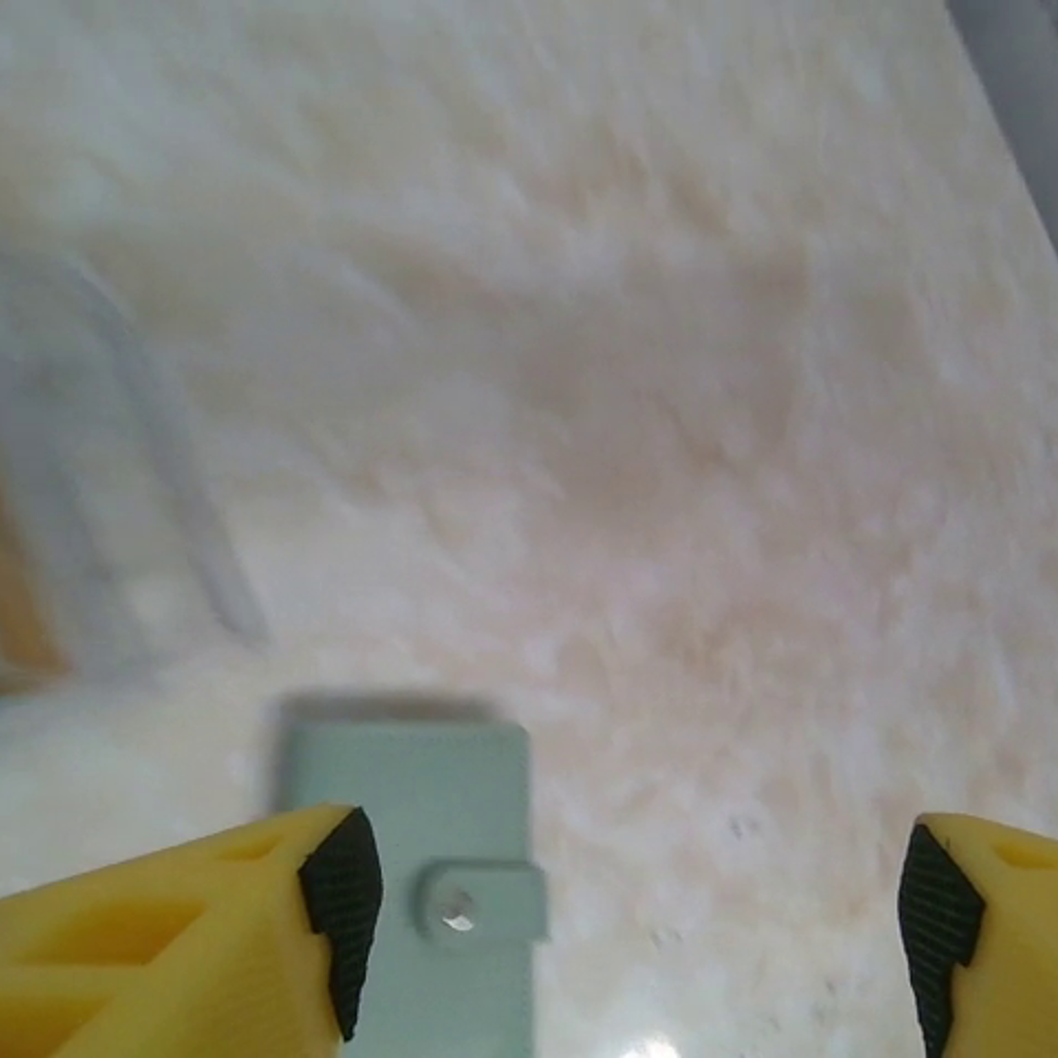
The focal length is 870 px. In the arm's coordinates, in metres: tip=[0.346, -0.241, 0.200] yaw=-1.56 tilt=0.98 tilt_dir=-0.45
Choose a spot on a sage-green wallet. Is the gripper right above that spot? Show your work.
Sage-green wallet: pixel (441, 783)
Spot straight below the gripper: (259, 868)
Offset right in the image ~ 0.045 m
Offset up in the image ~ 0.025 m
Image right, in the arm's axes = (cos(yaw), sin(yaw)) = (cos(-1.56), sin(-1.56)) = (0.011, -1.000)
Image up, in the arm's axes = (-sin(yaw), cos(yaw)) = (1.000, 0.011)
Move = offset right * image right + offset up * image up = 0.045 * (0.011, -1.000) + 0.025 * (1.000, 0.011) = (0.025, -0.045) m
Goal = tip + move = (0.346, -0.241) + (0.025, -0.045) = (0.371, -0.286) m
Distance to move = sqrt(0.025**2 + (-0.045)**2) = 0.051 m
Lined up (within 0.02 m)? 0.051 >= 0.02, so no
